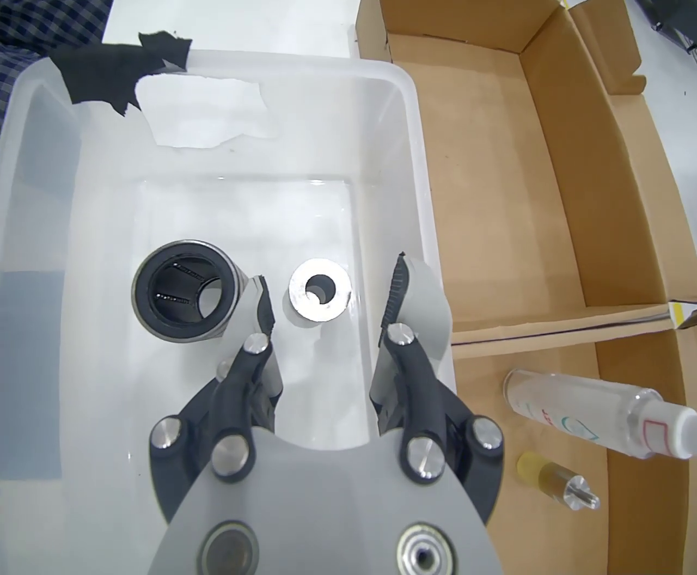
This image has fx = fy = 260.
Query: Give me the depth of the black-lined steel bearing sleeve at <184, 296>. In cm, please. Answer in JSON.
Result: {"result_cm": 16.3}
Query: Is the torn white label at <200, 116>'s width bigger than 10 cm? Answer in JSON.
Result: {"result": false}
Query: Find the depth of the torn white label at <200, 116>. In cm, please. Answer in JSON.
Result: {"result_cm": 14.9}
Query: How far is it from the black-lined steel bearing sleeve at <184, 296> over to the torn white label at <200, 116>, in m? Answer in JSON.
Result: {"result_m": 0.109}
